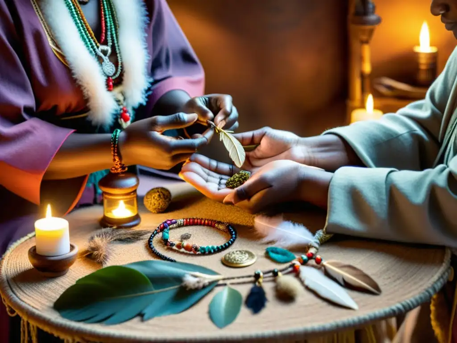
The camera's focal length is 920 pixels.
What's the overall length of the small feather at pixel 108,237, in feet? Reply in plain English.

Probably 0.4 ft.

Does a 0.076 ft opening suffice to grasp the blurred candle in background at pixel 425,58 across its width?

No

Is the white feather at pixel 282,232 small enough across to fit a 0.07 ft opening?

No

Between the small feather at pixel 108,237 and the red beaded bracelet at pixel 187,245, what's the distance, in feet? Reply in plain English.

Approximately 0.4 ft.

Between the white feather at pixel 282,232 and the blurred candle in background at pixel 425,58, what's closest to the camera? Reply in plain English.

The white feather, it seems.

